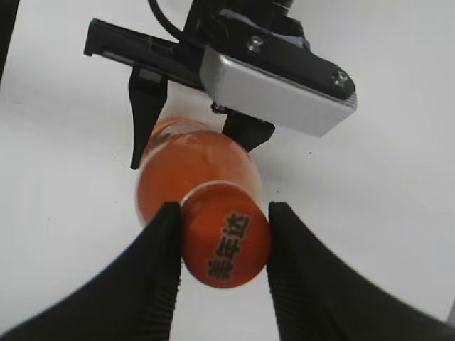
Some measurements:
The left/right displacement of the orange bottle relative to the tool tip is 0.5 inches to the left.
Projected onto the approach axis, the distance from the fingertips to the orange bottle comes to 1.1 inches.
